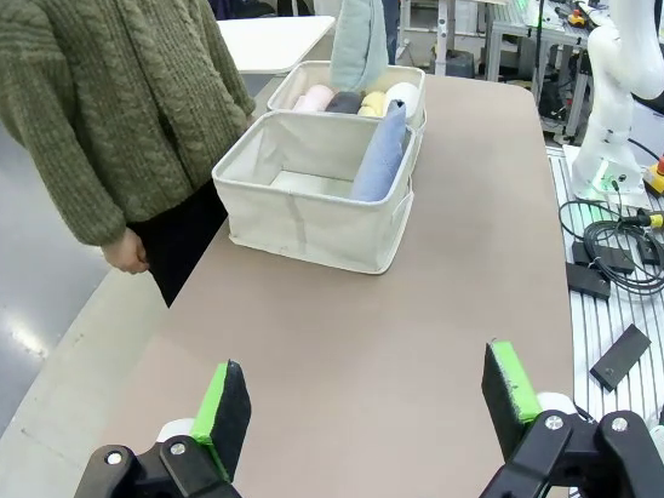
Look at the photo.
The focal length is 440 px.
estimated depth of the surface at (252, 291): 66 cm
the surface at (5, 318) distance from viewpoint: 174 cm
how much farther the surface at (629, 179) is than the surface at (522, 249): 26 cm
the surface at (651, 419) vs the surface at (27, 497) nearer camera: the surface at (651, 419)
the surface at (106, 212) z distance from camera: 63 cm
